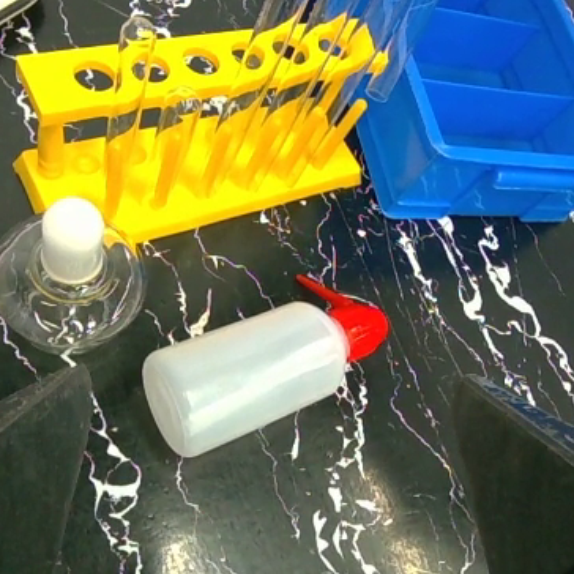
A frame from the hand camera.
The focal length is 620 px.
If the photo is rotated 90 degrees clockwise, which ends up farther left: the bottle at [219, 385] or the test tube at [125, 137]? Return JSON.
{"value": "the bottle"}

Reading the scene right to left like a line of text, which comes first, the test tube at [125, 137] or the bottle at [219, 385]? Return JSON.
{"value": "the bottle"}

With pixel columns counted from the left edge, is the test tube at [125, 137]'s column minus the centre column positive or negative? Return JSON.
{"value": "negative"}

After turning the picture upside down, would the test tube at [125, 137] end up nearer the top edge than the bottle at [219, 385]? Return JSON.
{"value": "no"}

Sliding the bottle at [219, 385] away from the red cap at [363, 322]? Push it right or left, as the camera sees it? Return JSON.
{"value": "left"}

